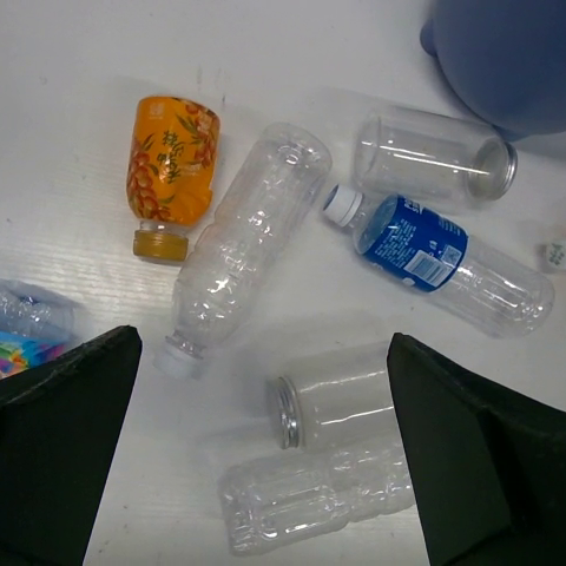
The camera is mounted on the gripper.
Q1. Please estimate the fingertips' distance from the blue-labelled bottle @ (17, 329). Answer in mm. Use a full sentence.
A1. The gap between the jaw tips and the blue-labelled bottle @ (17, 329) is about 214 mm.

